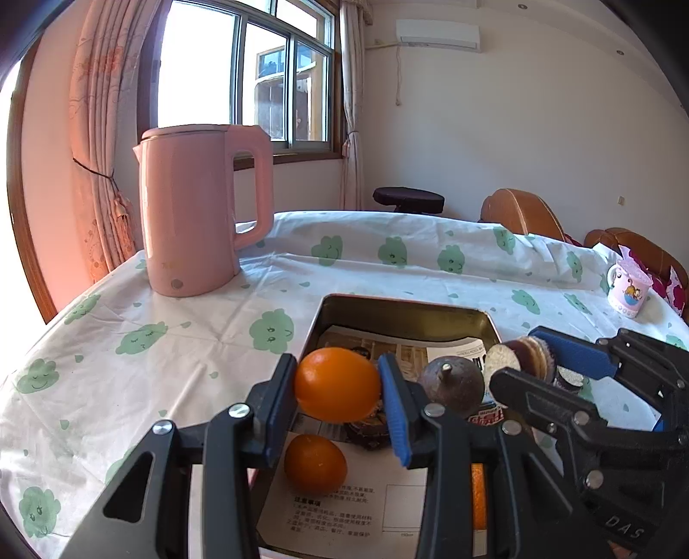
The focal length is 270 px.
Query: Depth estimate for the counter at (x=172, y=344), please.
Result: About 22.2 cm
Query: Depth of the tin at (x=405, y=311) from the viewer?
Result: About 22.5 cm
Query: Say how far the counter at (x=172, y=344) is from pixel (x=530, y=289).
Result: About 48.9 cm
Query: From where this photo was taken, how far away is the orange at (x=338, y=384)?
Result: About 10.0 cm
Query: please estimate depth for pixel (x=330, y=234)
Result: About 39.2 cm
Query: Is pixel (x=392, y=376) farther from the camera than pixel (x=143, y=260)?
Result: No
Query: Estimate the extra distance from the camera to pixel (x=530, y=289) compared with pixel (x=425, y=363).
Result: About 12.1 cm
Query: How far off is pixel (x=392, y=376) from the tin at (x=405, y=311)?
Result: About 13.3 cm
